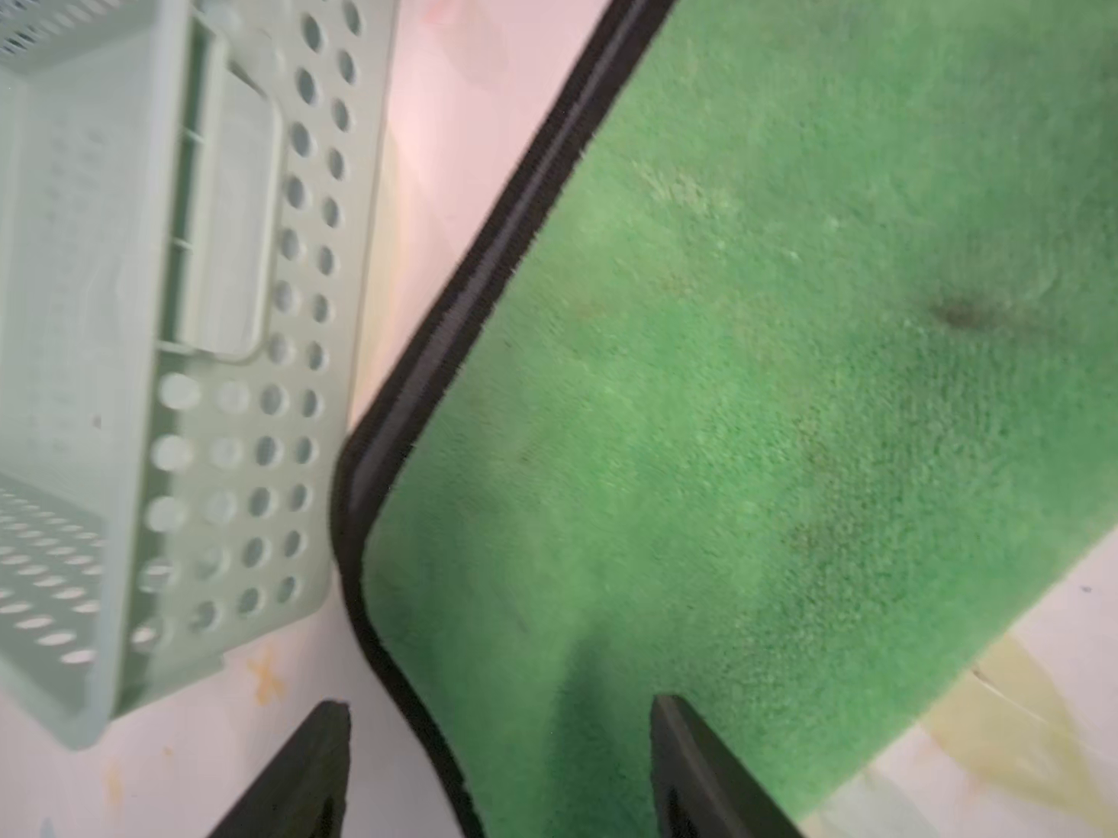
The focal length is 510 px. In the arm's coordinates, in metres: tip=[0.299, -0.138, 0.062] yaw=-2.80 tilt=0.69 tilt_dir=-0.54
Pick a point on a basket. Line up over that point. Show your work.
Basket: at (96, 114)
Where the gripper would land: (595, 601)
Error right in the image: about -0.274 m
Error up in the image: about 0.205 m
Image right, in the arm's axes = (cos(yaw), sin(yaw)) = (cos(-2.80), sin(-2.80)) = (-0.942, -0.335)
Image up, in the arm's axes = (-sin(yaw), cos(yaw)) = (0.335, -0.942)
Move = error right * image right + error up * image up = -0.274 * (-0.942, -0.335) + 0.205 * (0.335, -0.942) = (0.327, -0.101) m
Target = tip + move = (0.299, -0.138) + (0.327, -0.101) = (0.626, -0.239) m
Length of the move = sqrt(0.327^2 + (-0.101)^2) = 0.342 m
Lined up before moving (within 0.02 m)? 0.342 >= 0.02, so no
